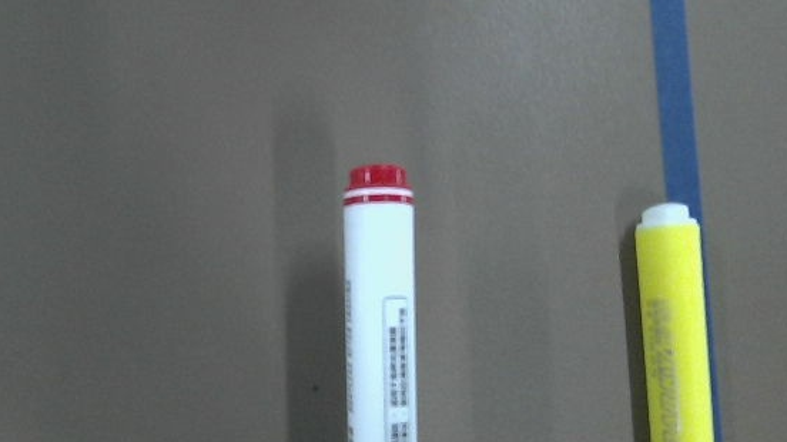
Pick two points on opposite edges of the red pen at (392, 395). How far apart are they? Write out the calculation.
Actual span ~ 1.4 cm
Edge pixels: (347, 396), (417, 395)
Span in pixels = sqrt((417 - 347)**2 + (396 - 395)**2) = 70 px
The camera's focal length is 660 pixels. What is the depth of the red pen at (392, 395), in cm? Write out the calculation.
Distance from the camera = focal length * actual span / span in pixels = 660 * 1.4 / 70 = 13.2 cm
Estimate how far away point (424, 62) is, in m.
0.18
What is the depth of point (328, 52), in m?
0.18
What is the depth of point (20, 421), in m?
0.18
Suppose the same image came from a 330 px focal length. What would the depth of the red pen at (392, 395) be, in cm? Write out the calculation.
Distance from the camera = focal length * actual span / span in pixels = 330 * 1.4 / 70 = 6.6 cm
